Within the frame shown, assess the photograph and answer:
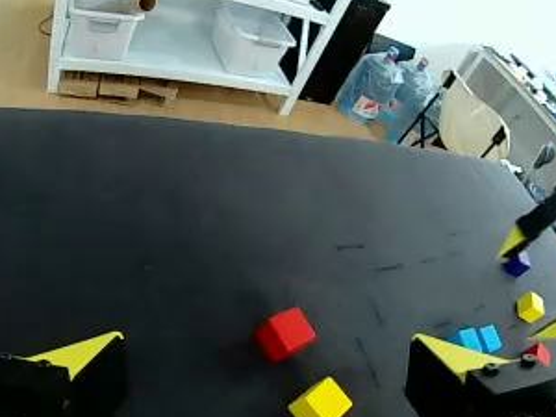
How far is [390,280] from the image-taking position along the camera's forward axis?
41.0 cm

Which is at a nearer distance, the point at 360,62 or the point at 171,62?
the point at 171,62

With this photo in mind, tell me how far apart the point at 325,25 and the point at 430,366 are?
1.692m

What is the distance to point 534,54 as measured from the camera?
2.643m

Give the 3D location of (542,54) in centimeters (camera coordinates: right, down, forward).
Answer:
(233.2, -132.3, 265.6)

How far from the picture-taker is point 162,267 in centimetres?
30.6

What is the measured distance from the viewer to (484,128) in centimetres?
147.1

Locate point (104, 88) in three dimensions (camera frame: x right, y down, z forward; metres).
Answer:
(-0.699, -0.485, 1.416)

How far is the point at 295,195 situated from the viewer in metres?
0.433

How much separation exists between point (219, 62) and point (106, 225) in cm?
149.2

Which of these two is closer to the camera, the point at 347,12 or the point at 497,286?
the point at 497,286

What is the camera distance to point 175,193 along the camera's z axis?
0.362 metres

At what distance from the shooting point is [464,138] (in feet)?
5.188

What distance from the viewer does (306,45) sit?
5.668 ft

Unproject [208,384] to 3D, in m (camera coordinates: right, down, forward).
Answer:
(-0.050, 0.128, 0.261)

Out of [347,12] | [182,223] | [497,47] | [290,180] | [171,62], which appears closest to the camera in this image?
[182,223]

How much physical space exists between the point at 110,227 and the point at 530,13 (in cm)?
335.4

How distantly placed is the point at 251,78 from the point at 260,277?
1465 mm

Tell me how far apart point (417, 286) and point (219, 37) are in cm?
154.5

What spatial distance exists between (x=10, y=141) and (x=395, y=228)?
17.59 inches

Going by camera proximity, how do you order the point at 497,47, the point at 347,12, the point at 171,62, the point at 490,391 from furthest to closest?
the point at 497,47 > the point at 347,12 > the point at 171,62 > the point at 490,391

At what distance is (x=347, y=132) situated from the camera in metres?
2.030

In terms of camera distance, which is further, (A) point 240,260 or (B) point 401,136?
(B) point 401,136
